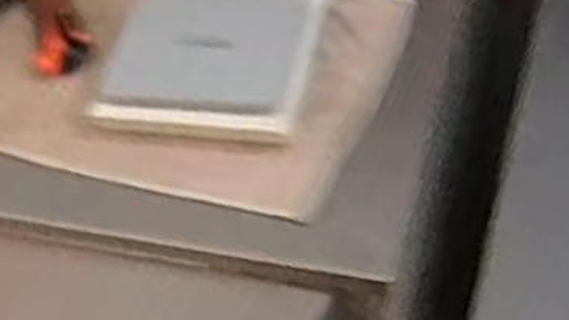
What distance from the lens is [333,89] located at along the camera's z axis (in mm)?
744

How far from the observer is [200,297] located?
27.53 inches

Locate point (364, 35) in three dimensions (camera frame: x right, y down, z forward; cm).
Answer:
(6.5, -10.1, 81.4)

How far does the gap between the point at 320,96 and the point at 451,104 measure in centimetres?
14.3

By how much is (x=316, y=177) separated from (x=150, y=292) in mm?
140

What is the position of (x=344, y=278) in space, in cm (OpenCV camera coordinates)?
(3.9, 7.7, 66.1)

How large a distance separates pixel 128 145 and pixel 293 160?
0.123m

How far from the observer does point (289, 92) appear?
2.458ft

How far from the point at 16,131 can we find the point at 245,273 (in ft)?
0.722

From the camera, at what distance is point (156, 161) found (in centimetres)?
73.7

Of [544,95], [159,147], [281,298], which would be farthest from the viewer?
[544,95]

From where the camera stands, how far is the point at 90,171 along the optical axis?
74.2 cm

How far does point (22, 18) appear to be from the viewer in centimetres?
84.6

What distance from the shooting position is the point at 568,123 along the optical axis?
97.8 centimetres

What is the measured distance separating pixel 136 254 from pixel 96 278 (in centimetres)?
3.4

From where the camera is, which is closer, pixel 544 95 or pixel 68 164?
pixel 68 164

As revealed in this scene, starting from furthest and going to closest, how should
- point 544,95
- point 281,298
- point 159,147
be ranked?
point 544,95 > point 159,147 > point 281,298

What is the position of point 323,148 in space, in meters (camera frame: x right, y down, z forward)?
(0.028, -0.008, 0.727)

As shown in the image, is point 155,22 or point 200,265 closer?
point 200,265

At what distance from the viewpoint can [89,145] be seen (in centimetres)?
75.0

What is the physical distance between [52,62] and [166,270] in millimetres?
200

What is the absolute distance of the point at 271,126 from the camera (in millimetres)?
723
